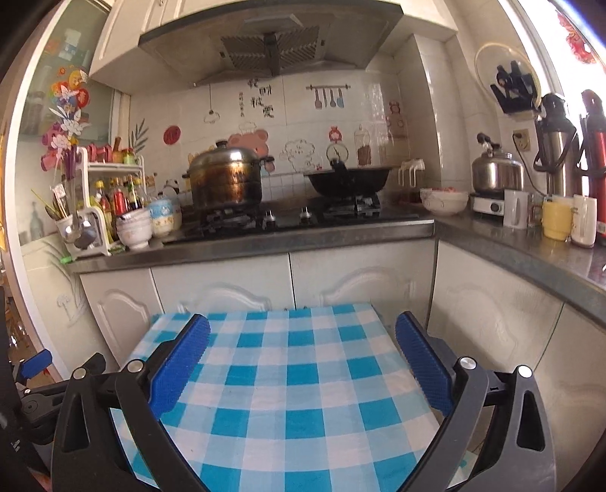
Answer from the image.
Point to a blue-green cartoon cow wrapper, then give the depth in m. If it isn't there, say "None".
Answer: None
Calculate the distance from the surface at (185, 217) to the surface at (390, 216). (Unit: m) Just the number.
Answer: 0.879
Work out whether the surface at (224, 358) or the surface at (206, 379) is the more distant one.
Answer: surface at (224, 358)
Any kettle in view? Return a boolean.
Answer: true
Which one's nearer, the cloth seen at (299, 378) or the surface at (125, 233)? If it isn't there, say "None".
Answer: cloth seen at (299, 378)
